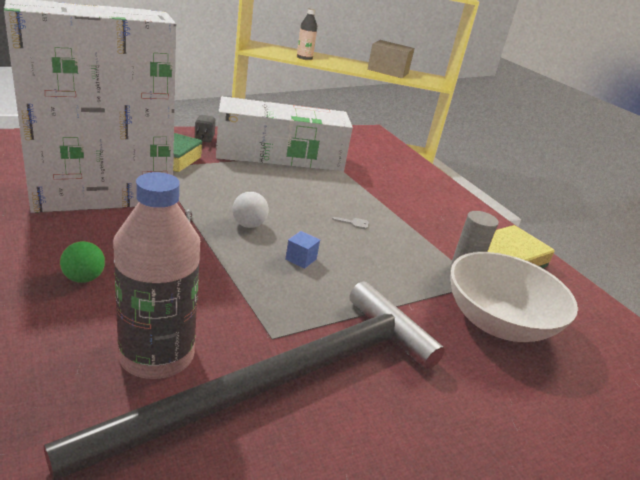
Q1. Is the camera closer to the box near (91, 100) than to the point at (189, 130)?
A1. Yes

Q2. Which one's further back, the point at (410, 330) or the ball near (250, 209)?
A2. I think the ball near (250, 209).

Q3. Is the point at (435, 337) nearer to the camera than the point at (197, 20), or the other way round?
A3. The point at (435, 337).

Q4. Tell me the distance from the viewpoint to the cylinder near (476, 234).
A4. 25 inches.

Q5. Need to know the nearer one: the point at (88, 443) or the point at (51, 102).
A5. The point at (88, 443) is nearer.

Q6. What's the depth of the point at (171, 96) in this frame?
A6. 25 inches.

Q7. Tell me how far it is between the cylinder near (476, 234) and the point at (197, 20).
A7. approx 115 inches

